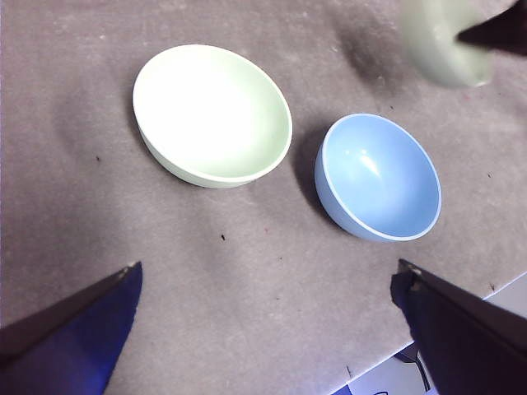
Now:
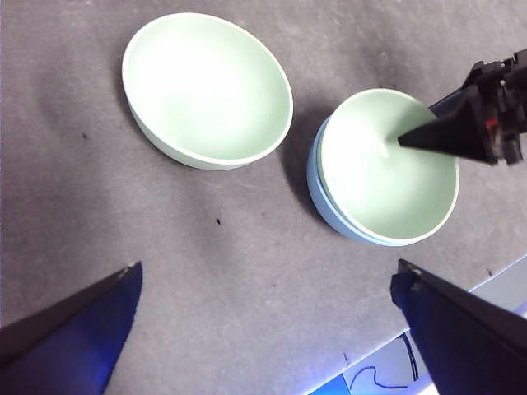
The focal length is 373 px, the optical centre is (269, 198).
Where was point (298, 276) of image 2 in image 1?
[300, 289]
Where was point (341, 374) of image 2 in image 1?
[346, 387]
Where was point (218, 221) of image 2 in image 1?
[223, 237]
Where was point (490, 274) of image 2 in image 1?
[493, 289]
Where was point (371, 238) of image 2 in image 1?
moved
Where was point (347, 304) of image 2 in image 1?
[349, 317]
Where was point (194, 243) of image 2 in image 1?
[200, 257]
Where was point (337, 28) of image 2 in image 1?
[335, 55]
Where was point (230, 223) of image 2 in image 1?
[234, 239]
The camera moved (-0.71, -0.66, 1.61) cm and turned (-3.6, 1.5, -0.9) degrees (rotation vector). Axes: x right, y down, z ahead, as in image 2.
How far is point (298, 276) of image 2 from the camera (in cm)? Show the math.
Match in image 1: (300, 289)
Lens distortion: small
Without the rotation = (300, 289) rotated by (3.6, -1.5, 0.9) degrees = (289, 265)
Parallax in y = 265 − 276 = -11 px
Pixels from centre = 265 − 198 = 67 px
Depth = (focal length × move down − pixels from centre × move ahead) / parallax = (373 × (-0.66) − 67 × 1.61) / (-11) = (-246.18 − 107.87) / (-11) = -354.05 / (-11) = 32.2 cm
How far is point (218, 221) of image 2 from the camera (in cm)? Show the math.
Match in image 1: (223, 237)
Lens distortion: small
Without the rotation = (223, 237) rotated by (3.6, -1.5, 0.9) degrees = (213, 213)
Parallax in y = 213 − 221 = -8 px, too small to triangulate
Depth by eye ≈ 31.9 cm
